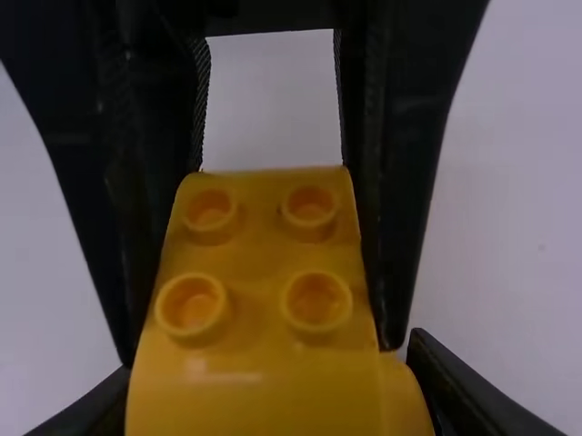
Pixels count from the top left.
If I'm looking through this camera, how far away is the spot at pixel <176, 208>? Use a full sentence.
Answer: The spot at pixel <176, 208> sits 6.3 cm from the camera.
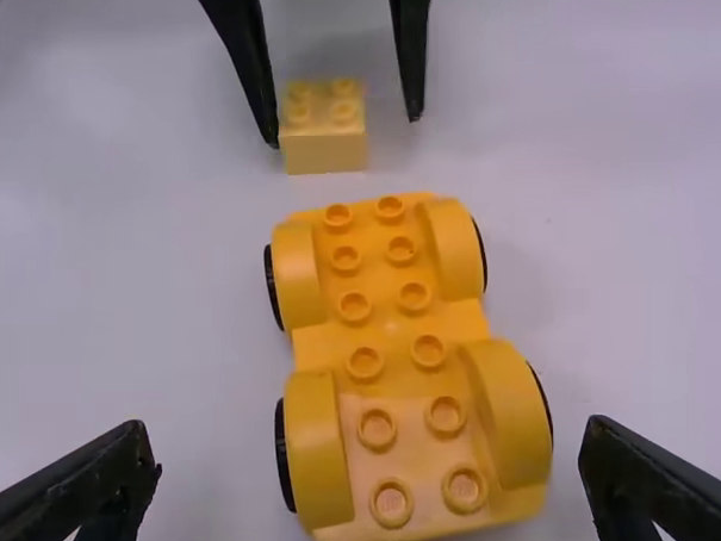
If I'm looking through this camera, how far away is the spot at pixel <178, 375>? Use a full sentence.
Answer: The spot at pixel <178, 375> sits 14.2 cm from the camera.
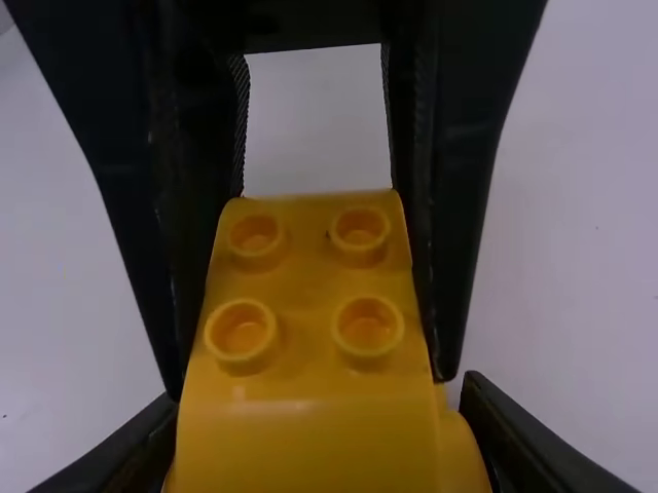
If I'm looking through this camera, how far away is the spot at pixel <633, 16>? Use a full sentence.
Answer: The spot at pixel <633, 16> sits 21.4 cm from the camera.
